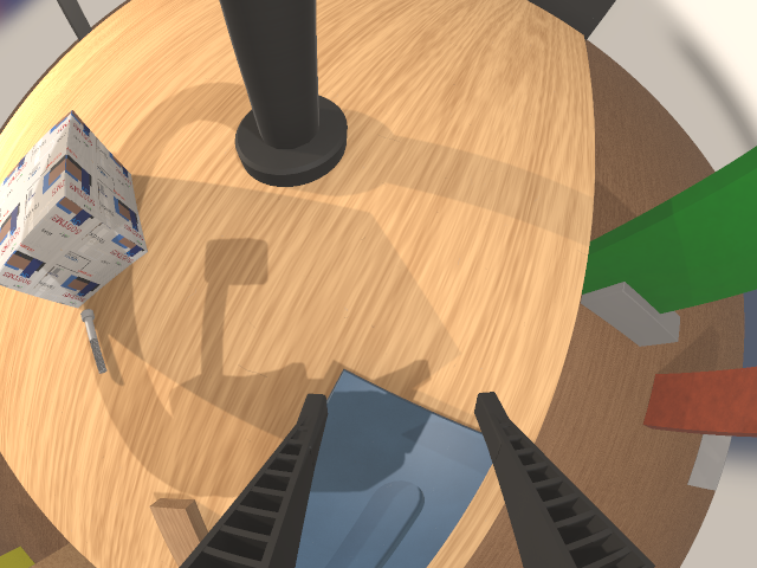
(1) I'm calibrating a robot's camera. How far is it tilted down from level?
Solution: 75°
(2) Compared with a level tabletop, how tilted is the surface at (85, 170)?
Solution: 90°
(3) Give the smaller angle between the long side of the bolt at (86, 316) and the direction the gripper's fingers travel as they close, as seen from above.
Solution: 59°
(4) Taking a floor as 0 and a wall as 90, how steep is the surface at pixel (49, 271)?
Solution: 90°
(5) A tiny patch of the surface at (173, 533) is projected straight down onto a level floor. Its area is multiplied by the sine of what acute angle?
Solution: 90°
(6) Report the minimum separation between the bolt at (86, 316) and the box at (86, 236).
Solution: 1.3 cm
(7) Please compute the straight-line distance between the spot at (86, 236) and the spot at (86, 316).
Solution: 7.8 cm
